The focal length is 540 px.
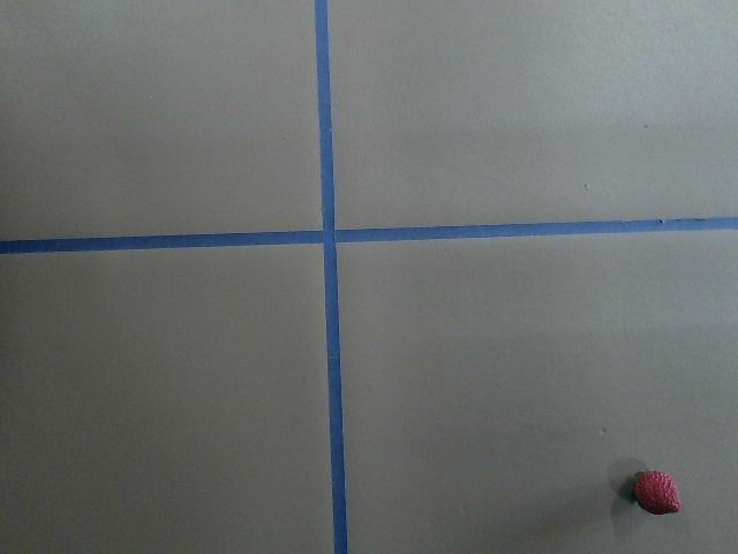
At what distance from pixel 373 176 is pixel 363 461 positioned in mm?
218

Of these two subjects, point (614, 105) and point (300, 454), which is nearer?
point (300, 454)

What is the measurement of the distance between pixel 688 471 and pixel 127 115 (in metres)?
0.515

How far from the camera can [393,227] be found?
0.417m

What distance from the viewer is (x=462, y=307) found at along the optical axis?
1.364 ft

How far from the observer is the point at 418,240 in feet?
1.368

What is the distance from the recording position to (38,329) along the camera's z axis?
39.9 cm

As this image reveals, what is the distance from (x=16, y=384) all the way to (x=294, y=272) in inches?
8.69

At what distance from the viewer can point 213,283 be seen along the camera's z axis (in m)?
0.407

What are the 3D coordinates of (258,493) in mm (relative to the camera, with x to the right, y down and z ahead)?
(-82, 158, 399)

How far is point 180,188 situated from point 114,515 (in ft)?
0.811

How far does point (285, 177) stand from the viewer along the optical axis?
41.5 cm

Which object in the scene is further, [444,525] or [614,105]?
[614,105]

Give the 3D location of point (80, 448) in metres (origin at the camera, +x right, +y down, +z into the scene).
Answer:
(-0.214, 0.124, 0.395)

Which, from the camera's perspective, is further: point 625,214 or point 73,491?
point 625,214

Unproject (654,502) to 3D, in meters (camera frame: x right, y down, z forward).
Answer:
(0.205, 0.160, 0.385)

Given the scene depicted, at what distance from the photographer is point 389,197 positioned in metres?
0.418

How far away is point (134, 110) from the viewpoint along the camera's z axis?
412 mm

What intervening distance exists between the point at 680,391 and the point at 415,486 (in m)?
0.221

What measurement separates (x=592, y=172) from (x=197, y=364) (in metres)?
0.341

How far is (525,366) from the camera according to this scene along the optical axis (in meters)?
0.415
